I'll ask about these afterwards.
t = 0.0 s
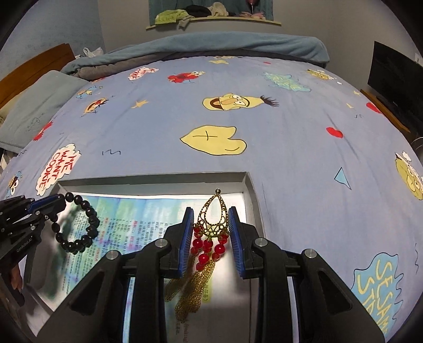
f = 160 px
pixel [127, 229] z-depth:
16.0 centimeters
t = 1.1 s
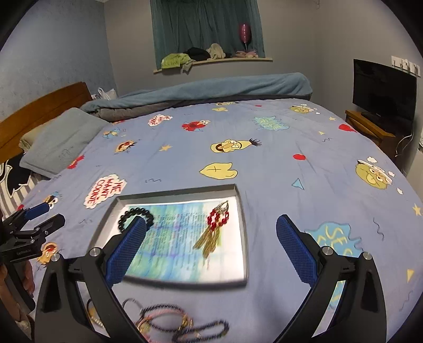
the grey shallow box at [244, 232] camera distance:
23.4 centimeters
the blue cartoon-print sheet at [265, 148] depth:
48.1 centimeters
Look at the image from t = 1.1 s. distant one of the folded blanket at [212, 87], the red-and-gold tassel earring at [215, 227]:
The folded blanket
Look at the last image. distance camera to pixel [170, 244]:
27.1 centimeters
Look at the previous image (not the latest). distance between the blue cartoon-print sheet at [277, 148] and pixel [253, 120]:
8.1 centimeters
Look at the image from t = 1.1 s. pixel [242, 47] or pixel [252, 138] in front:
Pixel [252, 138]
